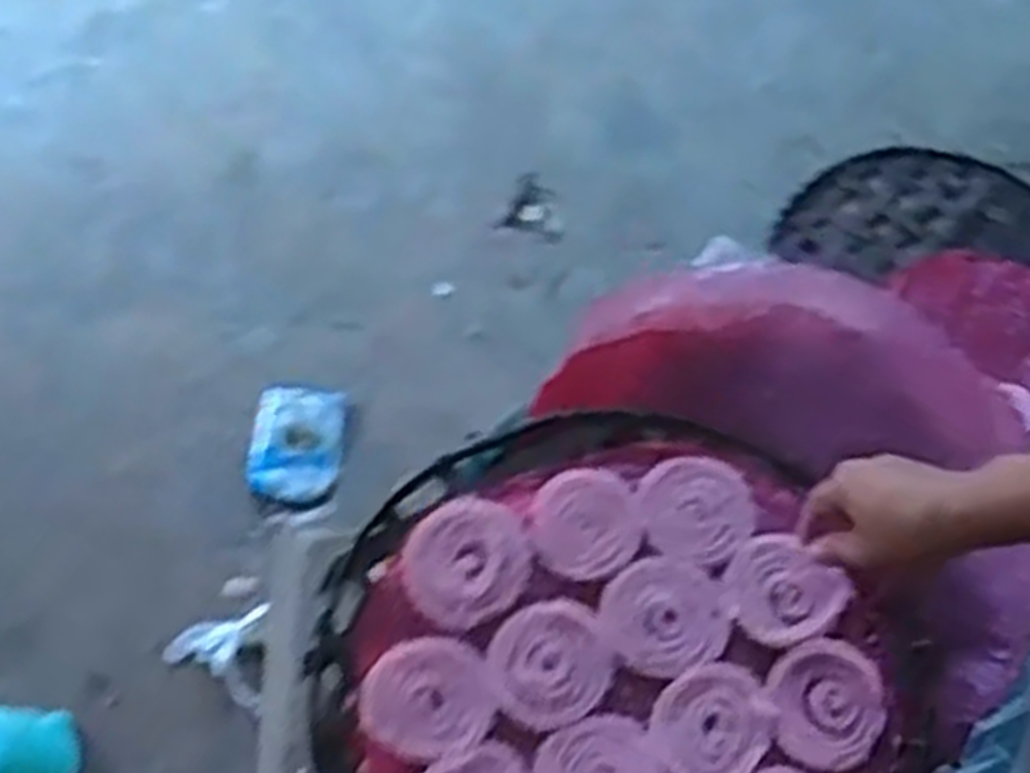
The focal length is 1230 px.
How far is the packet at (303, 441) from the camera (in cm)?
145.2
